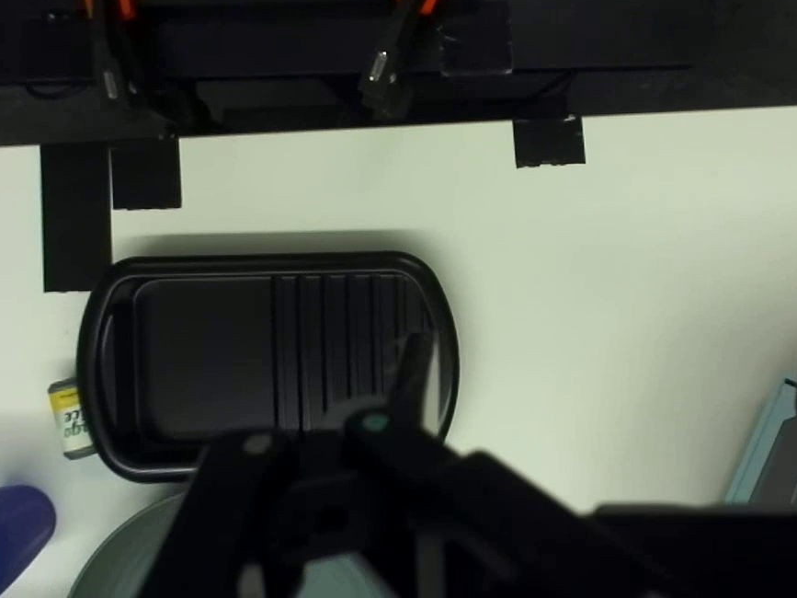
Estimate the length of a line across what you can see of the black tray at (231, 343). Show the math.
True size ≈ 25.9 cm
Edges: (77, 371), (457, 363)
Apparent size = √((457 - 77)² + (371 - 363)²) = 380 px
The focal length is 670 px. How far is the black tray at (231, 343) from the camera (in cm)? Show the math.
Depth = focal length · true size / apparent size = 670 · 25.9 / 380 = 45.7 cm
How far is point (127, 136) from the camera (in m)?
0.503
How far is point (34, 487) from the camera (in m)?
0.492
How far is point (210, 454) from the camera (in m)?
0.106
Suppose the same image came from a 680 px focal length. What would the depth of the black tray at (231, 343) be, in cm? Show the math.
Depth = focal length · true size / apparent size = 680 · 25.9 / 380 = 46.3 cm
